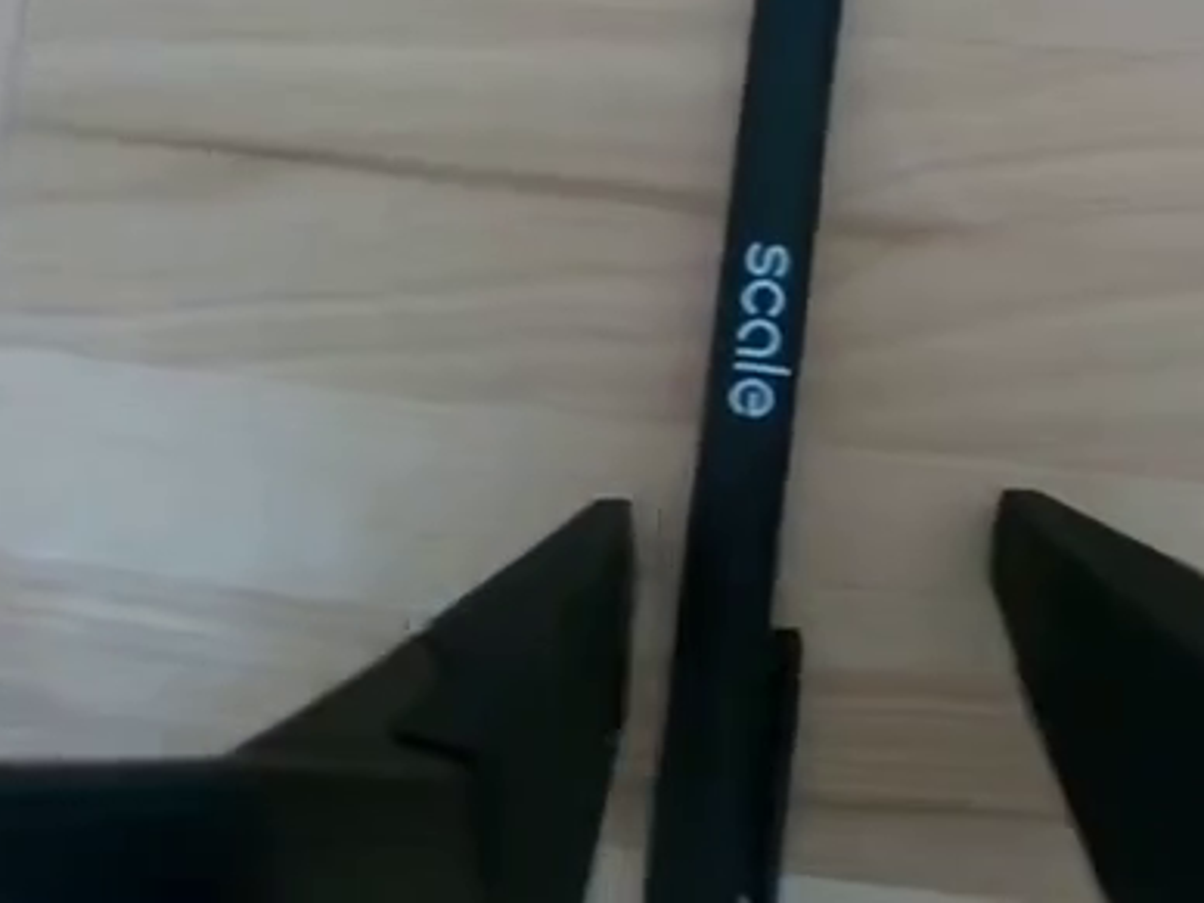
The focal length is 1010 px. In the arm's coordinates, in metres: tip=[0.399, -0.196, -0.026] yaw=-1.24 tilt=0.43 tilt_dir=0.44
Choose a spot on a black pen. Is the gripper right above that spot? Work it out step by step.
Black pen: pixel (755, 345)
Spot straight below the gripper: (808, 530)
Error right in the image: about -0.006 m
Error up in the image: about 0.019 m
Image right, in the arm's axes = (cos(yaw), sin(yaw)) = (cos(-1.24), sin(-1.24)) = (0.325, -0.946)
Image up, in the arm's axes = (-sin(yaw), cos(yaw)) = (0.946, 0.325)
Move = error right * image right + error up * image up = -0.006 * (0.325, -0.946) + 0.019 * (0.946, 0.325) = (0.016, 0.012) m
New position = tip + move = (0.399, -0.196) + (0.016, 0.012) = (0.415, -0.184) m
Distance to move = sqrt(0.016^2 + 0.012^2) = 0.02000 m
Lined up (within 0.02 m)? 0.02000 >= 0.02, so no
